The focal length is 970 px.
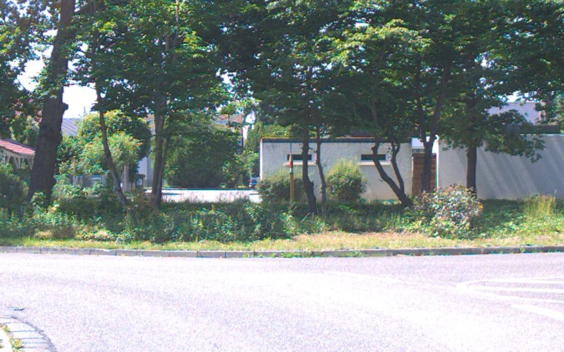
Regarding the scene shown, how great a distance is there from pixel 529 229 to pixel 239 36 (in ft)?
31.9

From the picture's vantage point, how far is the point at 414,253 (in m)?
17.9

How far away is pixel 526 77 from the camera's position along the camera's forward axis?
2477 centimetres

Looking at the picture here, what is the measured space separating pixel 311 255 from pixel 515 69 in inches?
500

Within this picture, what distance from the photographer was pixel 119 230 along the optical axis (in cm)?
1908

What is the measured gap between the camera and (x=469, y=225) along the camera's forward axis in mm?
19530

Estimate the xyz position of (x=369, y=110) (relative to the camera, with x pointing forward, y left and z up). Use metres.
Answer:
(26.40, -2.33, 1.69)

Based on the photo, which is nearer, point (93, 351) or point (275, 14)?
point (93, 351)

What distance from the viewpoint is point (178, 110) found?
20.6m

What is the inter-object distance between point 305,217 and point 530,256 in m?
7.48

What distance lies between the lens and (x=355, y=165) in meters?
38.0

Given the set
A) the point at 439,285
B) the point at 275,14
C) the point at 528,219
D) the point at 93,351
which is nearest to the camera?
the point at 93,351

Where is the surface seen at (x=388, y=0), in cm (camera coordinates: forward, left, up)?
(2375, -256, 407)

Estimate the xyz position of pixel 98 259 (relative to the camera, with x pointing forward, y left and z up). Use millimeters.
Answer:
(16179, 3107, -1358)

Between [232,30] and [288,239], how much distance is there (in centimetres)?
965

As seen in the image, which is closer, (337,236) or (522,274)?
(522,274)

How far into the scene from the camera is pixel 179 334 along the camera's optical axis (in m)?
8.63

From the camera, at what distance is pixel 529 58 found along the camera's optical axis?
27634mm

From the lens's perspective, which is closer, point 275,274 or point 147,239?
point 275,274

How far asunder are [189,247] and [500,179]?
75.1 feet

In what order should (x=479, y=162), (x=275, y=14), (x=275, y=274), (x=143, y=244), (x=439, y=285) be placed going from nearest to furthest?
(x=439, y=285), (x=275, y=274), (x=143, y=244), (x=275, y=14), (x=479, y=162)

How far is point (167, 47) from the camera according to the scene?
80.9 feet

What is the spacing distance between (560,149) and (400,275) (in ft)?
85.8
